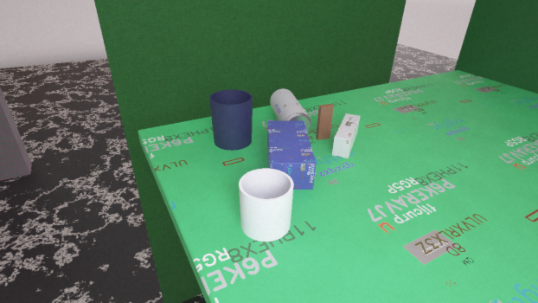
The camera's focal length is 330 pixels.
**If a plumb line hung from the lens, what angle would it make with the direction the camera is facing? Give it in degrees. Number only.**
60

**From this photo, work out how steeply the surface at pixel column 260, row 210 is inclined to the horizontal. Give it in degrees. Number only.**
89

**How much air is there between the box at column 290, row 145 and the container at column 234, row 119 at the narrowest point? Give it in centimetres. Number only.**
2.7

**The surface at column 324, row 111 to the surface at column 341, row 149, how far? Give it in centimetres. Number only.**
7.8

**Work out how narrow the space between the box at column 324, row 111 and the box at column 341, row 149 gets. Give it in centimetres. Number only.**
1.7

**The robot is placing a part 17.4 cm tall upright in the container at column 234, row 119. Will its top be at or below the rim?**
no

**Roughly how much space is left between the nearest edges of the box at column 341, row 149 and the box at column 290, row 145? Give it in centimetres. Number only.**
4.6

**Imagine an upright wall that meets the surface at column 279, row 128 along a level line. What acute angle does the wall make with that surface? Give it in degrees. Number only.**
90

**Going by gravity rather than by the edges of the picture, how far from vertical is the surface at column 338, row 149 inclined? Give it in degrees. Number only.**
0

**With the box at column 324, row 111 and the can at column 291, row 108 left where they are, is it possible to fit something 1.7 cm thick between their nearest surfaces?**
no

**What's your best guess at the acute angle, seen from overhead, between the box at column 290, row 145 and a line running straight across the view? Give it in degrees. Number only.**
88

